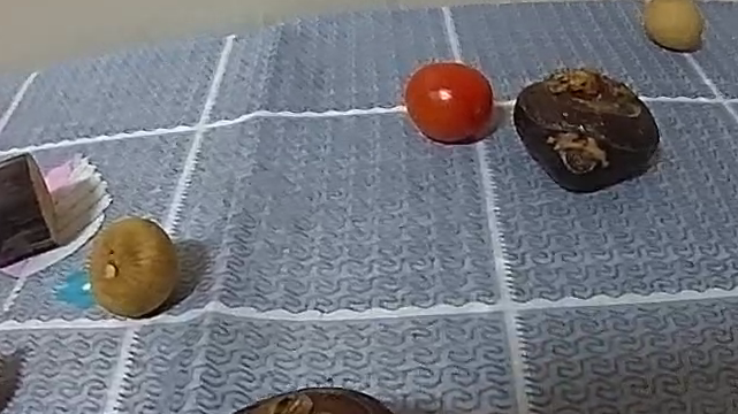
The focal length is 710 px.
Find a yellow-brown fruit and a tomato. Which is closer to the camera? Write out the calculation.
Yellow-brown fruit: pixel (132, 266), depth: about 18.5 cm
Tomato: pixel (448, 102), depth: about 22.5 cm
Compare the depths: 18.5 < 22.5
Closer to the camera: yellow-brown fruit
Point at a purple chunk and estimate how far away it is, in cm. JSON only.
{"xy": [9, 206], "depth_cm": 20.9}
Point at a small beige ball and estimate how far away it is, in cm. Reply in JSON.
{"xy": [671, 23], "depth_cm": 26.1}
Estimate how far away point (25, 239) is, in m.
0.217
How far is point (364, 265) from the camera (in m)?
0.201
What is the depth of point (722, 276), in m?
0.178
